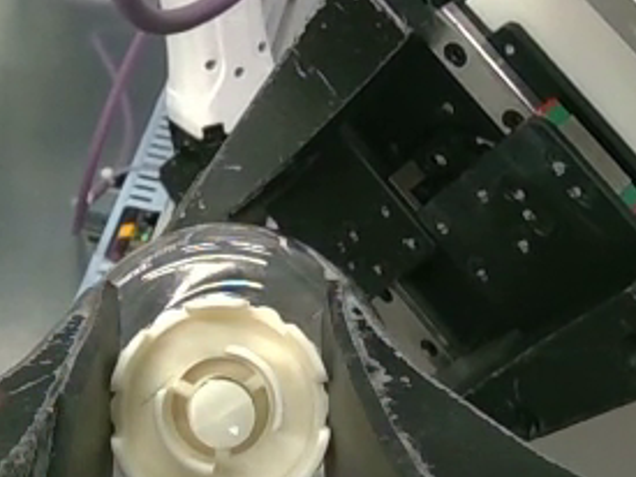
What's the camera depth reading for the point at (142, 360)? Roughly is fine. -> 13 centimeters
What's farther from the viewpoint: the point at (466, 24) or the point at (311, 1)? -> the point at (311, 1)
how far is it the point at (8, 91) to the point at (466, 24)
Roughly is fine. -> 64 centimeters
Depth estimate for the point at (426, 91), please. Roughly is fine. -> 22 centimeters
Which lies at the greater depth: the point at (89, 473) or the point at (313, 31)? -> the point at (313, 31)
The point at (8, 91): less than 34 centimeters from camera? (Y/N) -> N
